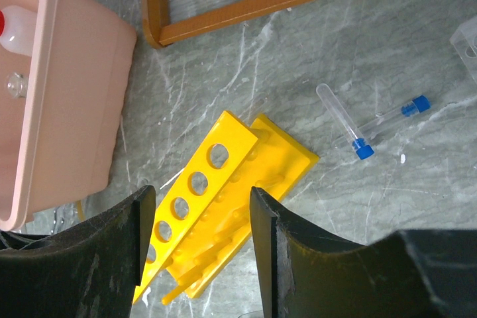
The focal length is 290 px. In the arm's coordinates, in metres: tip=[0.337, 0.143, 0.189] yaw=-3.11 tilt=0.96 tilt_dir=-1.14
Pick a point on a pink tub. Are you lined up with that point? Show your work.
Pink tub: at (25, 149)
Spot straight below the gripper: (287, 173)
Gap right in the image ≈ -0.230 m
Gap up in the image ≈ 0.025 m
Image right, in the arm's axes = (cos(yaw), sin(yaw)) = (cos(-3.11), sin(-3.11)) = (-1.000, -0.032)
Image up, in the arm's axes = (-sin(yaw), cos(yaw)) = (0.032, -1.000)
Move = gap right · image right + gap up · image up = -0.230 · (-1.000, -0.032) + 0.025 · (0.032, -1.000) = (0.231, -0.018) m
Goal = tip + move = (0.337, 0.143) + (0.231, -0.018) = (0.568, 0.125) m
Distance to move = √(0.231² + (-0.018)²) = 0.232 m
Lined up (within 0.02 m)? 0.232 ≥ 0.02, so no
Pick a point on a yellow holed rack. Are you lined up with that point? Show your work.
Yellow holed rack: at (269, 161)
Spot straight below the gripper: (287, 173)
Gap right in the image ≈ -0.020 m
Gap up in the image ≈ 0.011 m
Image right, in the arm's axes = (cos(yaw), sin(yaw)) = (cos(-3.11), sin(-3.11)) = (-1.000, -0.032)
Image up, in the arm's axes = (-sin(yaw), cos(yaw)) = (0.032, -1.000)
Move = gap right · image right + gap up · image up = -0.020 · (-1.000, -0.032) + 0.011 · (0.032, -1.000) = (0.020, -0.010) m
Goal = tip + move = (0.337, 0.143) + (0.020, -0.010) = (0.357, 0.133) m
Distance to move = √(0.020² + (-0.010)²) = 0.022 m
Lined up (within 0.02 m)? 0.022 ≥ 0.02, so no
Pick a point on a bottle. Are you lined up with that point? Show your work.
Bottle: at (8, 24)
Spot straight below the gripper: (287, 173)
Gap right in the image ≈ -0.317 m
Gap up in the image ≈ 0.181 m
Image right, in the arm's axes = (cos(yaw), sin(yaw)) = (cos(-3.11), sin(-3.11)) = (-1.000, -0.032)
Image up, in the arm's axes = (-sin(yaw), cos(yaw)) = (0.032, -1.000)
Move = gap right · image right + gap up · image up = -0.317 · (-1.000, -0.032) + 0.181 · (0.032, -1.000) = (0.323, -0.171) m
Goal = tip + move = (0.337, 0.143) + (0.323, -0.171) = (0.660, -0.028) m
Distance to move = √(0.323² + (-0.171)²) = 0.365 m
Lined up (within 0.02 m)? 0.365 ≥ 0.02, so no
